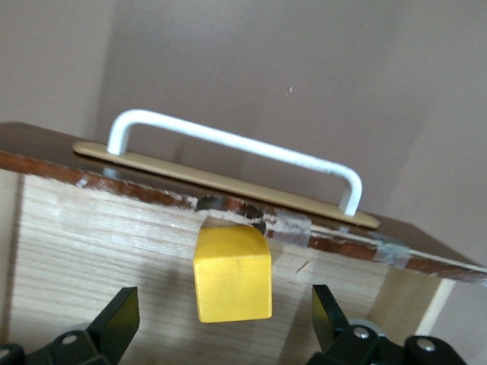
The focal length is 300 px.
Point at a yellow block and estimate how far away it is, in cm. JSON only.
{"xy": [232, 255], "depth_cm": 18.4}
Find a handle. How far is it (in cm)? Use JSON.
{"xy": [132, 117], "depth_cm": 17.5}
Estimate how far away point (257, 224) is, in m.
0.172
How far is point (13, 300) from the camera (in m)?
0.232
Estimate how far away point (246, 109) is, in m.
0.320
